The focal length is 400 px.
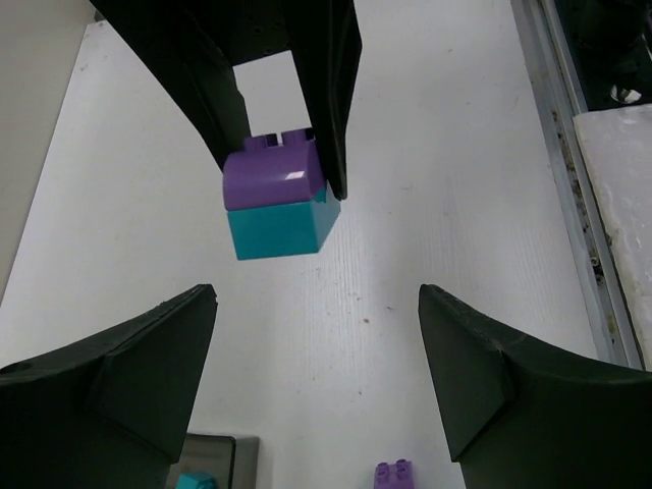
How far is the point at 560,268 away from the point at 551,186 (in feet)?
0.298

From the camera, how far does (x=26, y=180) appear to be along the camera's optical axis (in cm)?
57.4

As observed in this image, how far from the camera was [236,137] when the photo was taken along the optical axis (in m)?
0.167

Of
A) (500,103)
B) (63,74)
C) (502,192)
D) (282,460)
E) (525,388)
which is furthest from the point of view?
(63,74)

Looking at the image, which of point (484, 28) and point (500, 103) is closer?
point (500, 103)

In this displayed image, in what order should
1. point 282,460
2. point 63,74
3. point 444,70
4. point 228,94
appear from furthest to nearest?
point 63,74
point 444,70
point 282,460
point 228,94

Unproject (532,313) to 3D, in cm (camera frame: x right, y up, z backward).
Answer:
(19.4, -6.0, -37.8)

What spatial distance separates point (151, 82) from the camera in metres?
0.620

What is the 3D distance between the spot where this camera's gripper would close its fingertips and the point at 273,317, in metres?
0.294

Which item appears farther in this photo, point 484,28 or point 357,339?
point 484,28

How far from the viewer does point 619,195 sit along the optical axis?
39.8 cm

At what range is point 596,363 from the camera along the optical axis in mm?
76

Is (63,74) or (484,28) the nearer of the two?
(484,28)

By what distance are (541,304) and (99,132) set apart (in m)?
0.639

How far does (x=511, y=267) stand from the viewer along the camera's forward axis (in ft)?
1.305

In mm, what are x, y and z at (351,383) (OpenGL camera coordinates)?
(23, -131, -390)

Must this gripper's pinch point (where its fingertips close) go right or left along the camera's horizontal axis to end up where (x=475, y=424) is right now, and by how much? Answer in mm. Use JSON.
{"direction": "right", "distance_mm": 40}

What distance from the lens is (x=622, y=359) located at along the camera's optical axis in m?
0.348

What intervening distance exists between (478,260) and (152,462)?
0.368 m

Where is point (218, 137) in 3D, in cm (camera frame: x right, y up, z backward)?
(-4.3, 4.4, -15.4)

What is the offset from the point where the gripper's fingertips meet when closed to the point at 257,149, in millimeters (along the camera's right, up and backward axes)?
(-22, 55, -3)

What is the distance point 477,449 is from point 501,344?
26mm

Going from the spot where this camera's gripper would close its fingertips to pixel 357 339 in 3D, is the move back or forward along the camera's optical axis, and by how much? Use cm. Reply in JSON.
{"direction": "forward", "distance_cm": 25.5}

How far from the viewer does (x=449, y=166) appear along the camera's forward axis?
45.3 centimetres

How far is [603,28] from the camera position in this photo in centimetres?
42.9

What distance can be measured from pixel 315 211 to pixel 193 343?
0.197 ft

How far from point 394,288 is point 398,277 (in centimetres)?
1.3
